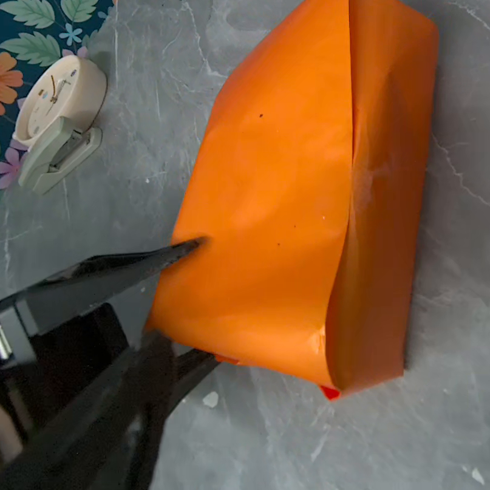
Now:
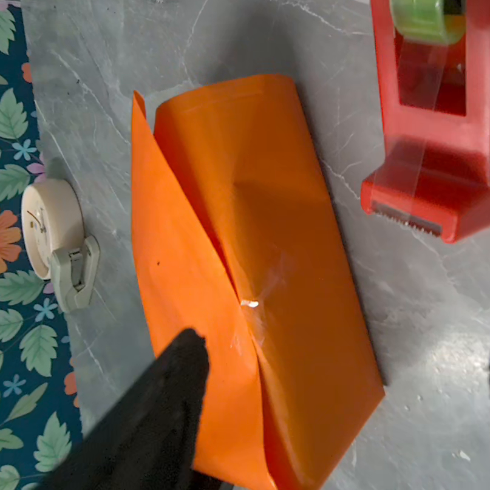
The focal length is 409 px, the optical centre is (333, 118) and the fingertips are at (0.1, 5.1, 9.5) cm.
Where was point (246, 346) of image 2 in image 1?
[338, 209]
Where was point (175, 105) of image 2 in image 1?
out of view
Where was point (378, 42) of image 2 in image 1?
out of view
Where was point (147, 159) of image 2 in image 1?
[321, 15]
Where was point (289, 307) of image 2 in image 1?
[384, 207]
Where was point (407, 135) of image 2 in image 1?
out of view
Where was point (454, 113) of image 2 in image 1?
out of view
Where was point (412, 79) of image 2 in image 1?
out of view
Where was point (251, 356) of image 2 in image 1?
[340, 220]
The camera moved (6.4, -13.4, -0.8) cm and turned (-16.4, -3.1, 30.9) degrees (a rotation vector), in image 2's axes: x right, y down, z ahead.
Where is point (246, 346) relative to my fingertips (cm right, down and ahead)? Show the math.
In image 1: (338, 209)
Lens distortion: small
With the camera's turn undone = (338, 209) rotated by (16.4, 3.1, -30.9) degrees = (374, 75)
Disparity in y = 75 - 346 = -271 px
Pixels from centre = 75 - 118 = -43 px
Depth = (focal length * move down - pixels from centre * move ahead) / disparity = (409 * (-13.4) - (-43) * (-0.8)) / (-271) = (-5480.6 - 34.4) / (-271) = -5515 / (-271) = 20.4 cm
Right of the camera ~ -4.4 cm
Down from the camera ~ 10.7 cm
From the fingertips = (right, down, depth) - fingertips = (-4.4, 10.7, 20.4) - (0.1, 5.1, 9.5) = (-4.5, 5.6, 10.9) cm
Is that point where the fingertips would close? no
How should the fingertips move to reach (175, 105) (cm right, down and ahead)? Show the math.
In image 1: out of view, so can't triangulate
Depth by eye ~ 23.3 cm
Right of the camera = (x - centre x) * depth / focal length = (175 - 333) * 23.3 / 409 = -9.0 cm
Down from the camera = (y - centre y) * depth / focal length = (105 - 118) * 23.3 / 409 = -0.7 cm
From the fingertips = (right, down, depth) - fingertips = (-9.0, -0.7, 23.3) - (0.1, 5.1, 9.5) = (-9.1, -5.8, 13.8) cm
Is that point where the fingertips would close? no
